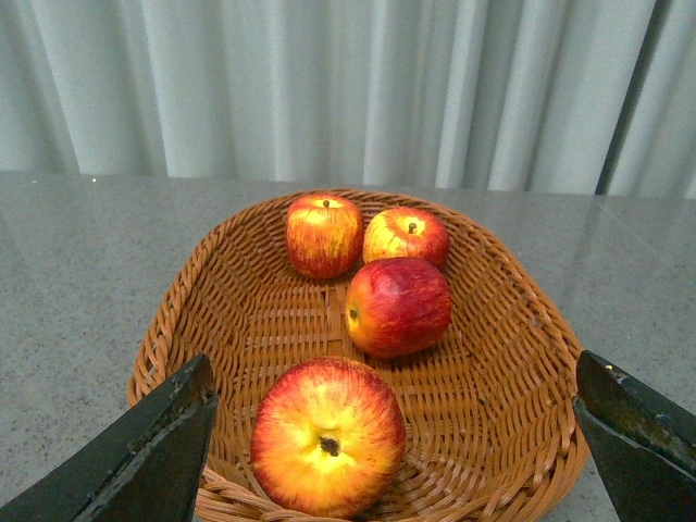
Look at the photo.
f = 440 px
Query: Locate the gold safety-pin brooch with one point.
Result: This photo doesn't show any gold safety-pin brooch.
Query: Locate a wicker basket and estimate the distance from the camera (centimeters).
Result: 511,359, 27 centimetres
